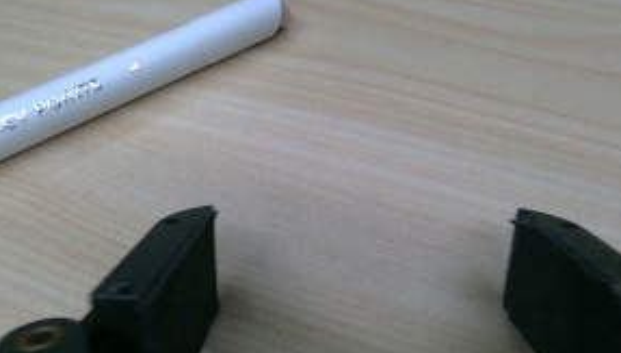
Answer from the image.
Seen from the camera, the spot at pixel 14,72 lies at a depth of 14.2 cm.
The depth at the spot at pixel 154,137 is 12.9 cm.
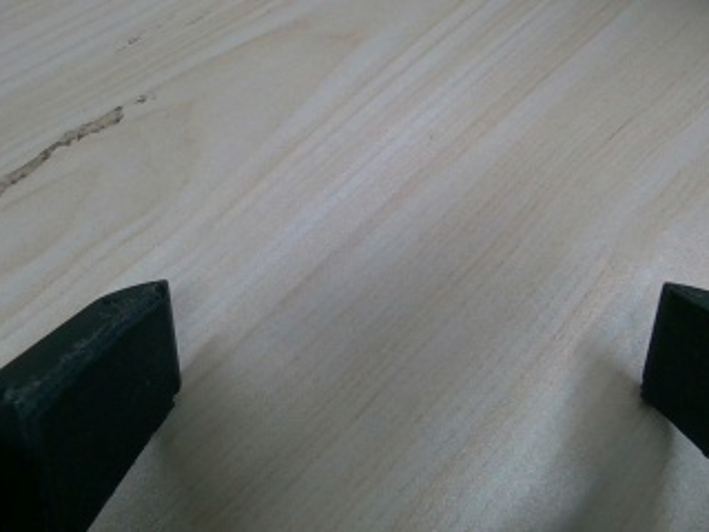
Seen from the camera, the spot at pixel 630,424 lies at a depth of 9.6 cm.
The depth at the spot at pixel 375,258 is 11.3 cm.
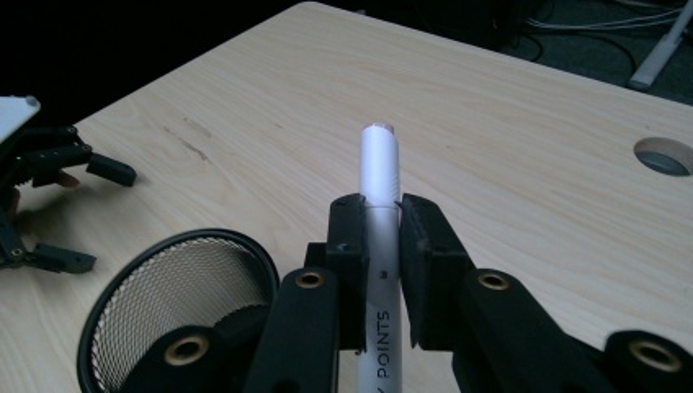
Seen from the camera, the spot at pixel 666,140 lies at a depth of 32.2 cm.
The depth at the spot at pixel 527,267 is 25.7 cm.
